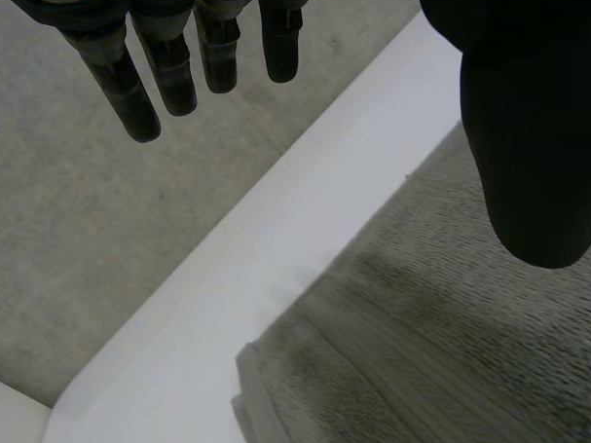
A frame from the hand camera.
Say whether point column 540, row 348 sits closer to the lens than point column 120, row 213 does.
yes
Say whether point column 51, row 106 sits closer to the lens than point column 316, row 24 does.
yes
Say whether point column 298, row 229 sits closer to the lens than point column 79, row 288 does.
yes
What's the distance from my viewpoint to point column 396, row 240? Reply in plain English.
Its depth is about 284mm.
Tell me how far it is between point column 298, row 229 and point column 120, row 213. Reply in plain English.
Around 338mm, point to point.
